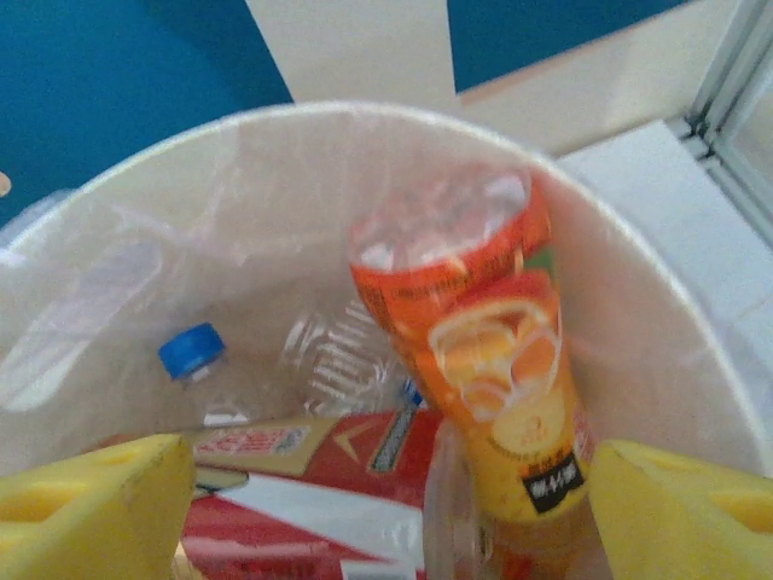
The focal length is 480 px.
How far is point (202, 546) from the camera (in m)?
0.131
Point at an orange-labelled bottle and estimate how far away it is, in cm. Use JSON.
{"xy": [483, 363], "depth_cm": 14.0}
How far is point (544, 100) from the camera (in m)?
0.426
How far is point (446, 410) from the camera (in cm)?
15.7
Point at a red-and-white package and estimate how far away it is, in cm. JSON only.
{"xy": [302, 496], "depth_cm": 13.2}
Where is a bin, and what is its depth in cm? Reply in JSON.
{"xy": [302, 115], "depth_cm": 18.0}
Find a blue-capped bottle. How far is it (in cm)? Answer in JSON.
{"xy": [193, 351], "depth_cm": 23.2}
